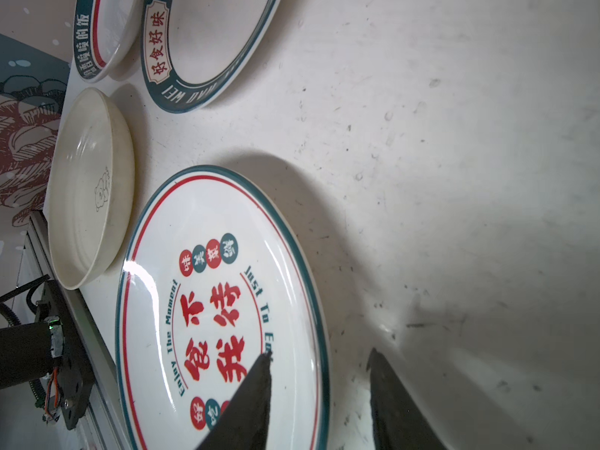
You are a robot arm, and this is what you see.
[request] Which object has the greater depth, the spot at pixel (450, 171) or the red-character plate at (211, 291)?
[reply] red-character plate at (211, 291)
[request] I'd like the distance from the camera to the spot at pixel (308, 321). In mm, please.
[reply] 109
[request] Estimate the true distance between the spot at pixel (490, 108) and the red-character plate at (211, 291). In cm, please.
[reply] 17.6
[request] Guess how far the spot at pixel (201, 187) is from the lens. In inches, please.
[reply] 6.4
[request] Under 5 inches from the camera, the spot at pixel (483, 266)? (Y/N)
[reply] Y
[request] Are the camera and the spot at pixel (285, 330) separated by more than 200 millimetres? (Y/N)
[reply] N
